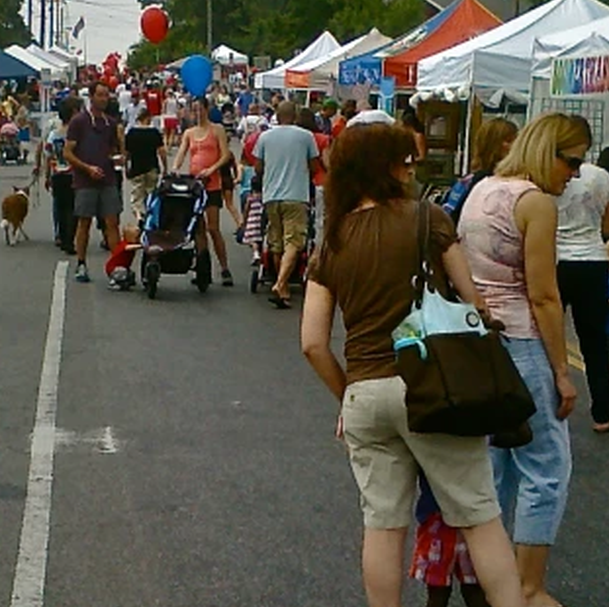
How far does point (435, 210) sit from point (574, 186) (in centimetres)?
376

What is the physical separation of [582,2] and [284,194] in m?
6.83

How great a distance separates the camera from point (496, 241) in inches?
183

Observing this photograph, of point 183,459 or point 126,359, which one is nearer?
point 183,459

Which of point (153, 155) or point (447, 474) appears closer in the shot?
point (447, 474)

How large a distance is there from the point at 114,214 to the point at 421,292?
10.1 metres

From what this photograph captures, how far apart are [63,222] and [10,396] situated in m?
8.47

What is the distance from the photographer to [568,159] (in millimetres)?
4751

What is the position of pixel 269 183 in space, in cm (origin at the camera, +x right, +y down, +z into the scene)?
(-32, -109, 1265)

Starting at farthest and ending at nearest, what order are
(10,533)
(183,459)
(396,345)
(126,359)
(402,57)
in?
(402,57) → (126,359) → (183,459) → (10,533) → (396,345)

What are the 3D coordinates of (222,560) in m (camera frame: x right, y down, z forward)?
(-0.32, 1.01, 5.50)

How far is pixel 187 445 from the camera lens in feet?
24.3

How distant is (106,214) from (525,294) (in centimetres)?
956

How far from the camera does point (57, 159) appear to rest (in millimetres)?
18099

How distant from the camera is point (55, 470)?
6.78 metres

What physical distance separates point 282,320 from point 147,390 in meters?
3.38

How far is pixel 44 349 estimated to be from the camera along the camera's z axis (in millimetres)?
10042

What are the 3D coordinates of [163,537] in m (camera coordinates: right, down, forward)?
(-0.58, 0.97, 5.79)

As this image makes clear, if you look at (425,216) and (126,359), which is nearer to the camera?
(425,216)

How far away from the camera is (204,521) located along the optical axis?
19.8 ft

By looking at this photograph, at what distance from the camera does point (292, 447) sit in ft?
24.4

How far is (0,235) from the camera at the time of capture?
59.5ft

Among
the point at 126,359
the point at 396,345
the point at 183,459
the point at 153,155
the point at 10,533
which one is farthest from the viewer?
the point at 153,155
